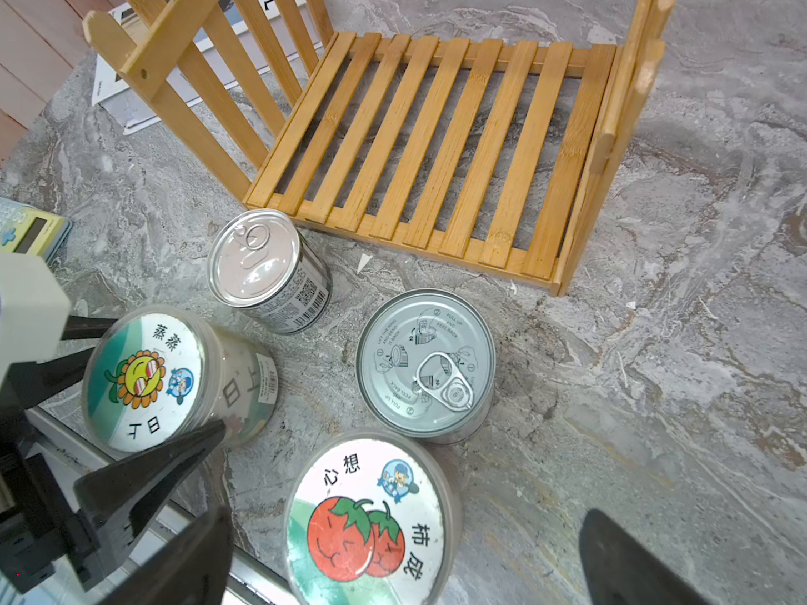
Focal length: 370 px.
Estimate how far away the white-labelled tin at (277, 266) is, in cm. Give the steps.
Physical span ≈ 6.8 cm
Edges: (229, 305), (306, 244)
Span in pixels = √((306 − 229)² + (305 − 244)²) = 98 px
Distance from the camera = focal length × physical span ÷ span in pixels = 370 × 6.8 ÷ 98 = 25.7 cm
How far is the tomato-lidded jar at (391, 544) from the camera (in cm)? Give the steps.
Physical span ≈ 8.1 cm
Edges: (288, 505), (451, 568)
Span in pixels = √((451 − 288)² + (568 − 505)²) = 175 px
Distance from the camera = focal length × physical span ÷ span in pixels = 370 × 8.1 ÷ 175 = 17.1 cm
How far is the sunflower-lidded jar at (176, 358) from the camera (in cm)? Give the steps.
Physical span ≈ 7.0 cm
Edges: (172, 307), (182, 431)
Span in pixels = √((182 − 172)² + (431 − 307)²) = 124 px
Distance from the camera = focal length × physical span ÷ span in pixels = 370 × 7.0 ÷ 124 = 20.9 cm
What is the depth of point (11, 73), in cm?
53.3
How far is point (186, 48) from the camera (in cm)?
26.4
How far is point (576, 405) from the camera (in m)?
0.249
